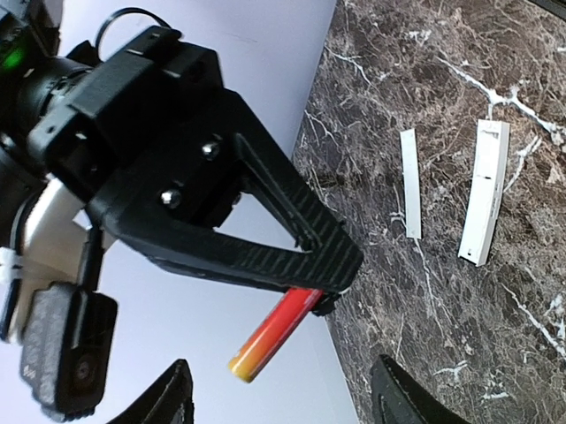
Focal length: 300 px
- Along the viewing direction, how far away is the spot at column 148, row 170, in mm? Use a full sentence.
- The spot at column 148, row 170 appears at a camera distance of 91 millimetres.
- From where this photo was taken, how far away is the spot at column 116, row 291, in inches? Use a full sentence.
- Measured from the camera, the spot at column 116, row 291 is 26.5 inches away.
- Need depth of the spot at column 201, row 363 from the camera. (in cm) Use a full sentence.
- The depth of the spot at column 201, row 363 is 60.6 centimetres.
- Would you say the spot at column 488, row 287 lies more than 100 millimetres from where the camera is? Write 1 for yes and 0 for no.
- 1
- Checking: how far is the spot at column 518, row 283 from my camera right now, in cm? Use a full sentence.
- In this image, the depth of the spot at column 518, row 283 is roughly 23.3 centimetres.
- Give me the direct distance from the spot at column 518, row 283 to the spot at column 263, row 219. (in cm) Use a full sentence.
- As the crow flies, the spot at column 518, row 283 to the spot at column 263, row 219 is 67.3 centimetres.
